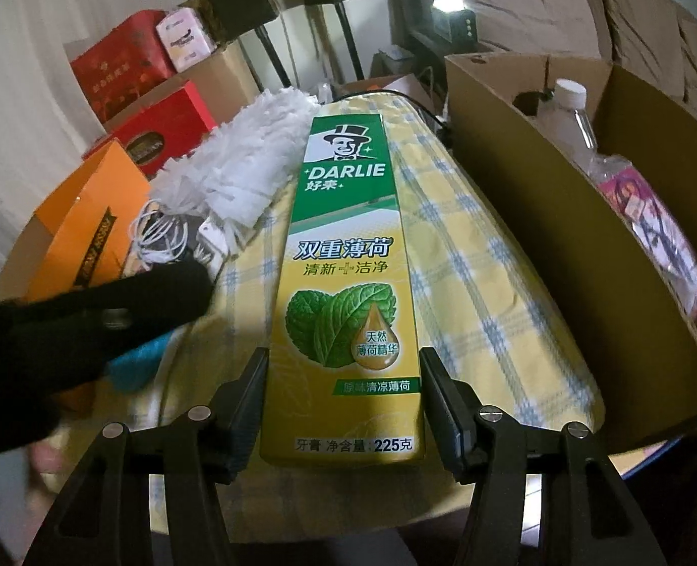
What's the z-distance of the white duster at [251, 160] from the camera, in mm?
197 millimetres
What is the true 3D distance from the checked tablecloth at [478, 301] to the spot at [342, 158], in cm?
11.7 centimetres
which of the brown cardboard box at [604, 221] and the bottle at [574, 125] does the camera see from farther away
the bottle
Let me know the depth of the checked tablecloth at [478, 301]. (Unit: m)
0.157 metres
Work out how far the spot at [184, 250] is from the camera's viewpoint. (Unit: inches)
8.0 inches
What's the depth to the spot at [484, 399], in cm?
12.8 centimetres
